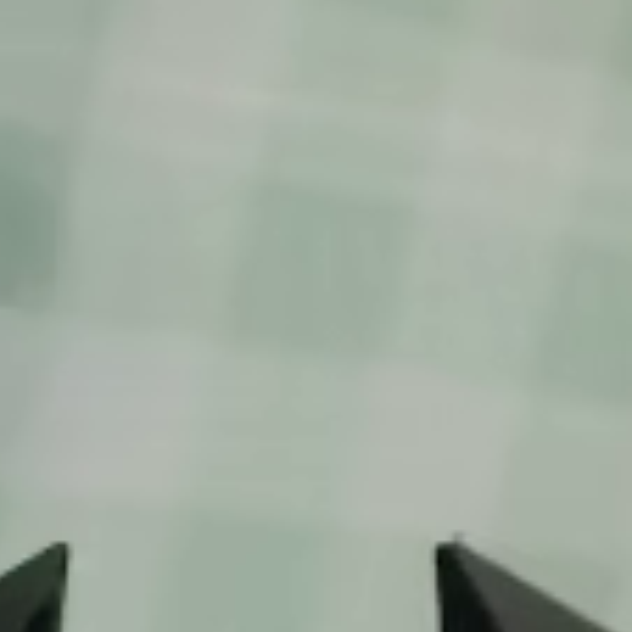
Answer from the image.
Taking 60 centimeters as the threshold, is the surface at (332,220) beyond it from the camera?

Nope

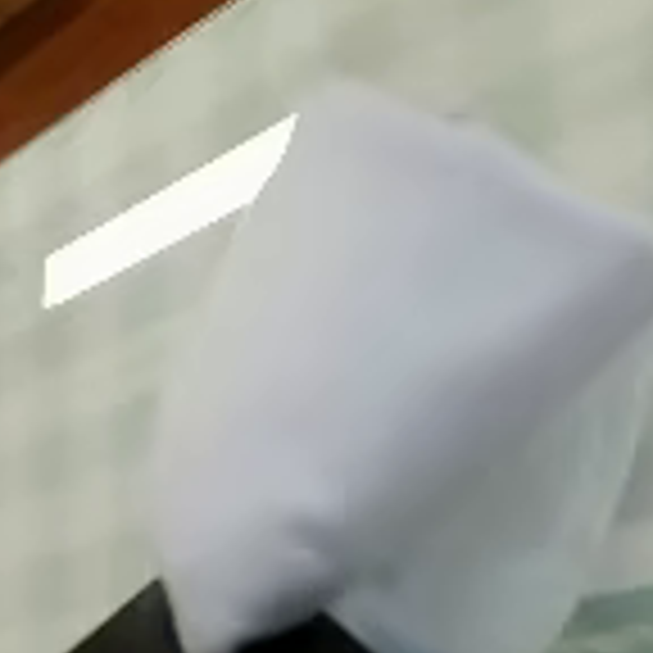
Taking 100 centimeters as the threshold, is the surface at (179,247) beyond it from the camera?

Nope

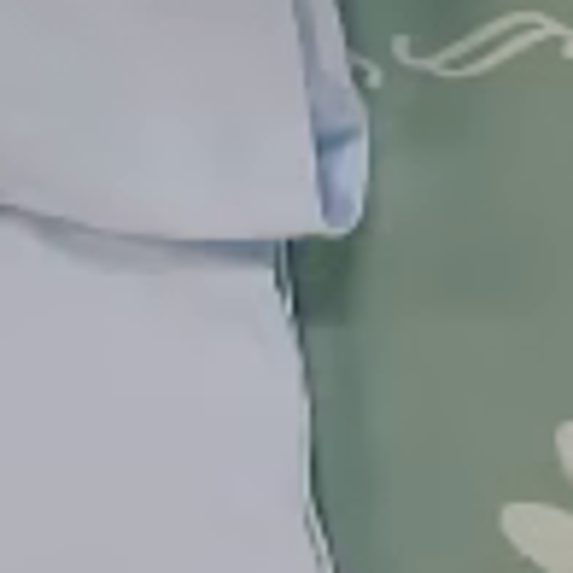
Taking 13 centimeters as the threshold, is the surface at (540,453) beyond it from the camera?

Yep

